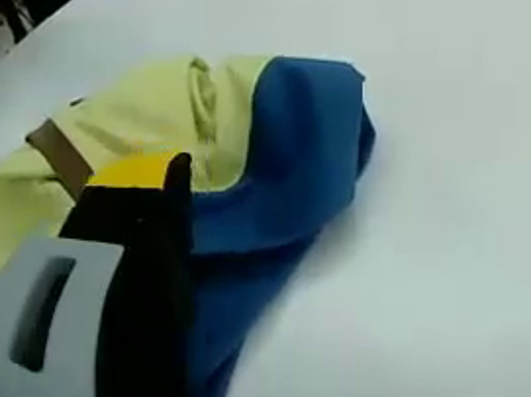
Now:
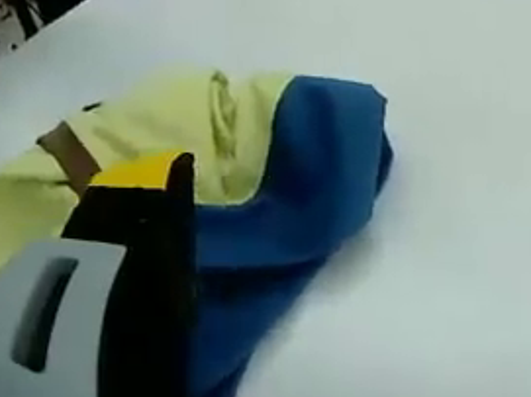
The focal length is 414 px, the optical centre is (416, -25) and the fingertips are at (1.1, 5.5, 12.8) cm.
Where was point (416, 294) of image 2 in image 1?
[402, 273]
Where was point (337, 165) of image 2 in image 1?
[317, 145]
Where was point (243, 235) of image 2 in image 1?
[229, 220]
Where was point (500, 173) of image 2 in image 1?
[482, 148]
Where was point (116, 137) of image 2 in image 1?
[100, 130]
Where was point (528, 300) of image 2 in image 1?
[516, 278]
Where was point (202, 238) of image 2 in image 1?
[195, 231]
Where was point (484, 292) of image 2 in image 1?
[471, 270]
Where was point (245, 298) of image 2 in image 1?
[230, 282]
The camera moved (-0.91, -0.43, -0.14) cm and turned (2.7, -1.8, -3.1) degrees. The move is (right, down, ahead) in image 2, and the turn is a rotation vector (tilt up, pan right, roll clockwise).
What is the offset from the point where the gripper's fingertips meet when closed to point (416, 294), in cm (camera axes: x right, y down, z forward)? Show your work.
In image 1: (402, 273)
Lens distortion: too large to triangulate
Estimated depth ≈ 14.8 cm
Right of the camera ≈ 0.0 cm
Down from the camera ≈ 14.6 cm
Offset = (right, down, depth) - fingertips = (0.0, 14.6, 14.8) - (1.1, 5.5, 12.8) = (-1.1, 9.1, 2.0) cm
Would closing now pinch that exact spot? no
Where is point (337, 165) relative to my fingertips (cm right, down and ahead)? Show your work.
In image 1: (317, 145)
Lens distortion: too large to triangulate
Estimated depth ≈ 18.9 cm
Right of the camera ≈ -3.9 cm
Down from the camera ≈ 9.5 cm
Offset = (right, down, depth) - fingertips = (-3.9, 9.5, 18.9) - (1.1, 5.5, 12.8) = (-5.0, 4.0, 6.1) cm
Would closing now pinch that exact spot? no
